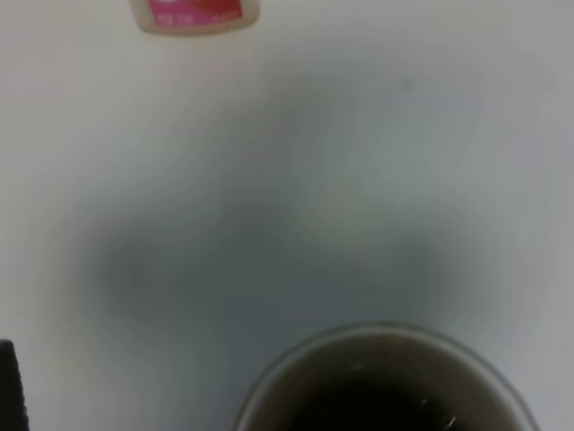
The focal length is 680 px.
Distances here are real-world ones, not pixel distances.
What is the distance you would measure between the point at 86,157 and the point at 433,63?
0.165m

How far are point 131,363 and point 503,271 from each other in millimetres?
151

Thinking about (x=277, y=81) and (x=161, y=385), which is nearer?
(x=161, y=385)

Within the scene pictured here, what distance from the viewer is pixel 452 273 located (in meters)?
0.277

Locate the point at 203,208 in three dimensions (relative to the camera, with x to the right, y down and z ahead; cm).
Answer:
(-3.5, -0.3, 29.1)

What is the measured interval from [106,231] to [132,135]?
48 mm

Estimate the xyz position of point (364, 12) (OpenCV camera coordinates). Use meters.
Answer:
(0.038, -0.099, 0.339)

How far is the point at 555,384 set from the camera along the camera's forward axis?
25.7cm

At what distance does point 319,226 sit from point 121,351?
0.094m

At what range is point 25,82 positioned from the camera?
1.042 ft

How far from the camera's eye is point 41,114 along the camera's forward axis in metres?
0.310

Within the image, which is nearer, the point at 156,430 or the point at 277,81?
the point at 156,430

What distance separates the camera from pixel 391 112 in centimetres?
31.2

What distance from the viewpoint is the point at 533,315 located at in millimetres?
268

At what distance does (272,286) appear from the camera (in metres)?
0.275

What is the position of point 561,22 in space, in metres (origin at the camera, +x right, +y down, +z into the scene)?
(0.134, -0.094, 0.339)

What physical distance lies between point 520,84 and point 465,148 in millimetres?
46

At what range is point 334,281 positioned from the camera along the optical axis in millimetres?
276

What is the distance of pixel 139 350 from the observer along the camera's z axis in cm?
26.3

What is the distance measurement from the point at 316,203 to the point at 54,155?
116 mm
